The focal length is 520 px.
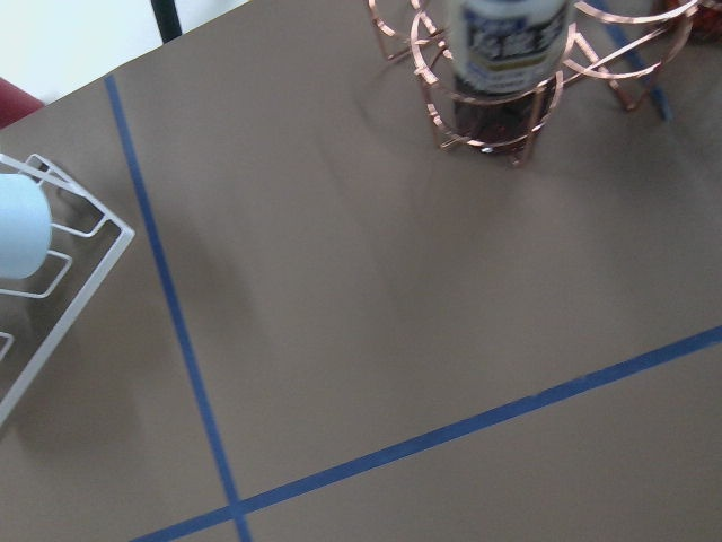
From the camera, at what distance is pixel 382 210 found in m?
0.400

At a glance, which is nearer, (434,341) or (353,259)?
(434,341)

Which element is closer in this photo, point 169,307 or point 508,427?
point 508,427

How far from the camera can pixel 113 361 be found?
43.1 cm

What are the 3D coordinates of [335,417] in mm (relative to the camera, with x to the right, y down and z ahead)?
(-19, 104, 382)

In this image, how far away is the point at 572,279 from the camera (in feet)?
1.184

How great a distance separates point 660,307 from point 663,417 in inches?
2.76

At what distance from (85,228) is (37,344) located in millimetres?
107

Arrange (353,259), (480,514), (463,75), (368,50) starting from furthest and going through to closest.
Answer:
(368,50) > (353,259) > (480,514) > (463,75)

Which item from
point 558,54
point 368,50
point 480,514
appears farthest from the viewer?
point 368,50

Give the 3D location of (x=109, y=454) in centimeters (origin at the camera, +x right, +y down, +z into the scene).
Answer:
(-20.0, 14.4, 41.7)

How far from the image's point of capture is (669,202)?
0.353 metres

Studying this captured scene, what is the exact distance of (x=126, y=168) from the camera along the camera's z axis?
46.0cm

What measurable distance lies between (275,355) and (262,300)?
0.143ft

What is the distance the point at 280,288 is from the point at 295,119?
0.460 ft

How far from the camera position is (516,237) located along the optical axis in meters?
0.374

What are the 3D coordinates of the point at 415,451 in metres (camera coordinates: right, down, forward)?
(0.038, 0.123, 0.365)

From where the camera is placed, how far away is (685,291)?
0.342 m

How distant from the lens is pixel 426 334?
377 mm

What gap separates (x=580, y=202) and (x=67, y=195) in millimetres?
428

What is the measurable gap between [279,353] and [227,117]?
0.673ft

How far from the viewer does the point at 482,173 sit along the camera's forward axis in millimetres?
387

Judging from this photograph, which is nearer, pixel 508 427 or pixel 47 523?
pixel 508 427
